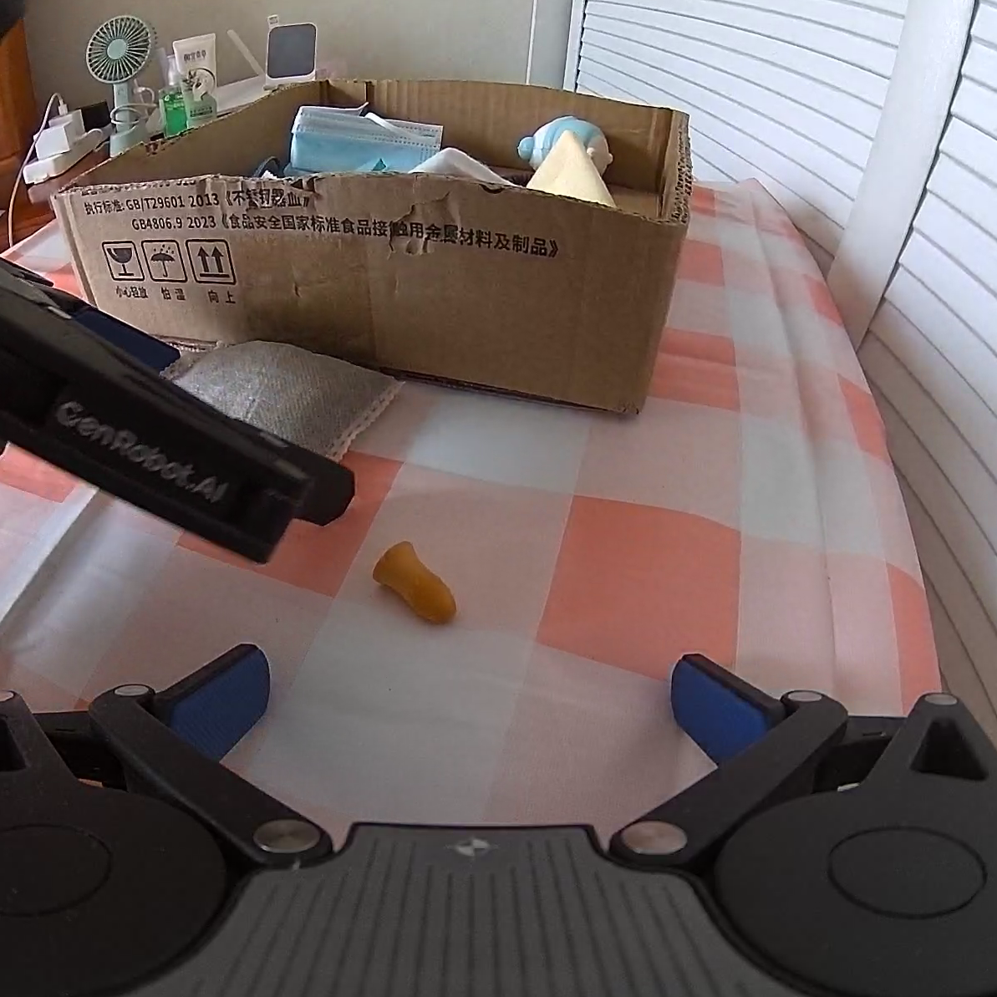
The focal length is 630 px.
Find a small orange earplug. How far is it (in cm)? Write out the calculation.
Position in the image: (398, 571)
Opposite edges: (384, 554), (455, 613)
Size in the image = √((455 − 384)² + (613 − 554)²) = 92 px
True size ≈ 2.5 cm
Depth = focal length × true size / size in the image = 630 × 2.5 / 92 = 17.1 cm
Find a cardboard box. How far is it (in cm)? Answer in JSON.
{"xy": [518, 292], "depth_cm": 18.8}
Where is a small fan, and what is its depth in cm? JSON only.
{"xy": [119, 50], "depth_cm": 56.4}
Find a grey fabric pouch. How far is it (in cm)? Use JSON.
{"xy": [314, 400], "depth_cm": 20.1}
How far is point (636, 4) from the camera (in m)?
0.57
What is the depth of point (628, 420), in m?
0.22
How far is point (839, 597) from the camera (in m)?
0.17
